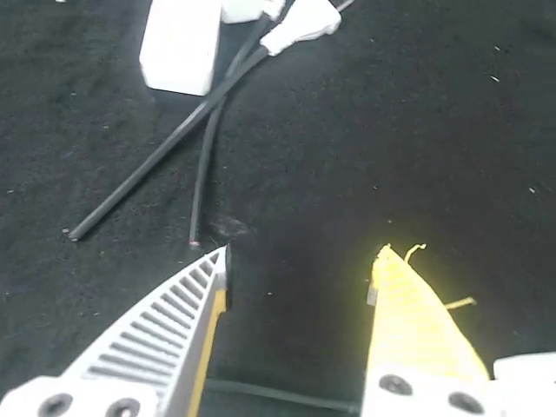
Operator: Which of the outlet block @ x=183, y=44 and the white plug @ x=304, y=22 is at the greater distance from the camera?
Robot: the white plug
Operator: What's the distance from my viewpoint to pixel x=212, y=222?
Robot: approximately 177 millimeters
Operator: Is pixel x=430, y=390 in front of pixel x=302, y=392, as seen from the camera?
Robot: yes
Operator: How far is the white plug @ x=304, y=22 from the outlet block @ x=183, y=44?
Robot: approximately 68 millimeters
Operator: I'd like the distance from the camera to pixel x=454, y=283.
Robot: approximately 188 millimeters
Operator: Depth reading at pixel x=221, y=94?
Robot: approximately 186 millimeters
